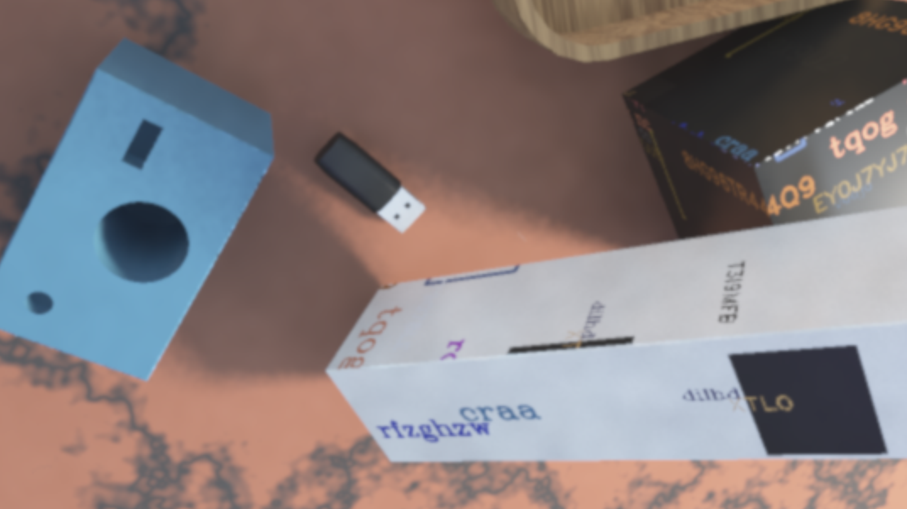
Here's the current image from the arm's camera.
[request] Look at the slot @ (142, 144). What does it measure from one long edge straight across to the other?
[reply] 0.5 centimetres.
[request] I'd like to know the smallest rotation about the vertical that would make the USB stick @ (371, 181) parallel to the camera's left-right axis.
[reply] 45°.
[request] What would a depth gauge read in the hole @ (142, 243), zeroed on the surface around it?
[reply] 4.1 centimetres.
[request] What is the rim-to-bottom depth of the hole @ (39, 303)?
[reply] 0.5 centimetres.
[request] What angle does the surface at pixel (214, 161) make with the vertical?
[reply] 90°.
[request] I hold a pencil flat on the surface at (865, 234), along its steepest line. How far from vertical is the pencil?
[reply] 0°.
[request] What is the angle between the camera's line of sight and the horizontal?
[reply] 63°.
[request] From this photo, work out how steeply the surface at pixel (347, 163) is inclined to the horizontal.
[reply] 2°.
